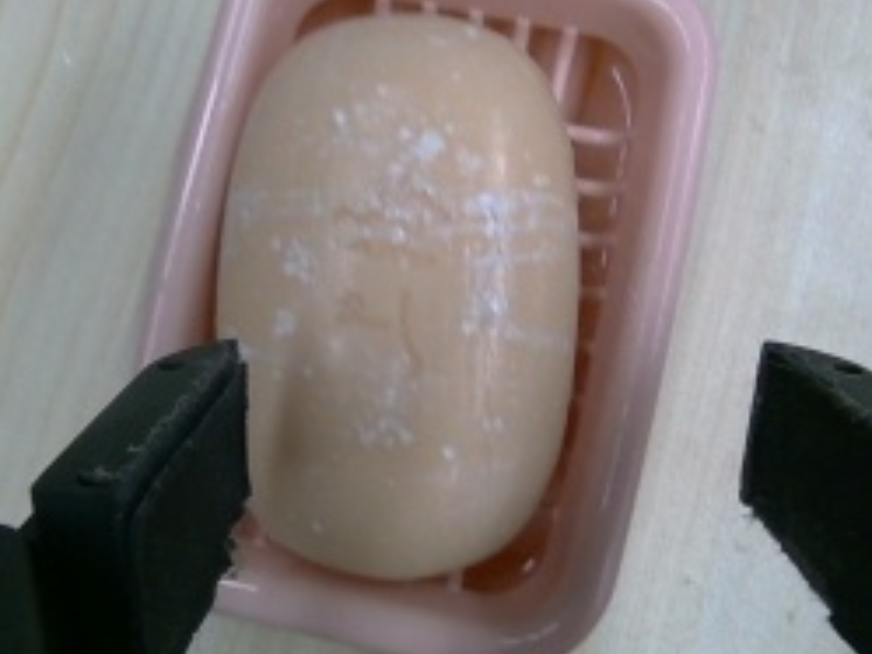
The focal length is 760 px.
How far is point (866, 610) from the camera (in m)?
0.078
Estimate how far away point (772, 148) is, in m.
0.155
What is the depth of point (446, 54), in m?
0.117
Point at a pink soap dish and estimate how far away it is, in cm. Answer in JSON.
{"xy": [586, 5], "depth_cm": 13.0}
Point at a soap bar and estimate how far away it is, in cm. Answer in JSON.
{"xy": [400, 246], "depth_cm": 11.2}
